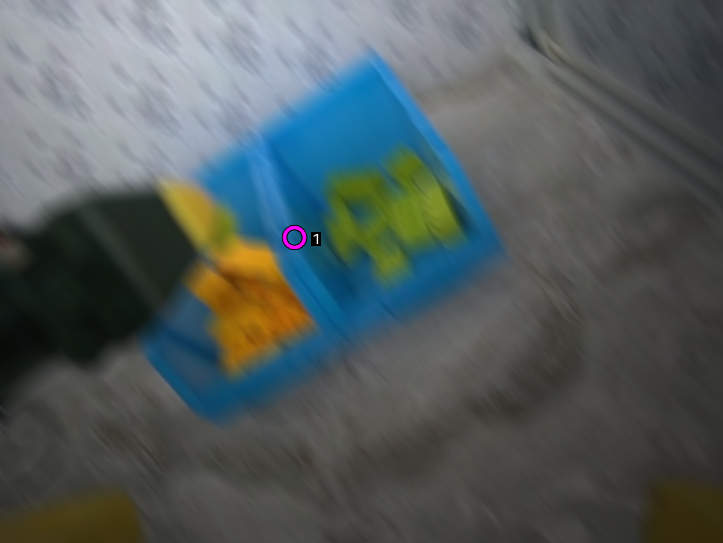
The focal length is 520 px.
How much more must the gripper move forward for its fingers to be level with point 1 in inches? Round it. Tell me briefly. 13 inches ahead.
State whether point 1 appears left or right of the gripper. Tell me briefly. Left!
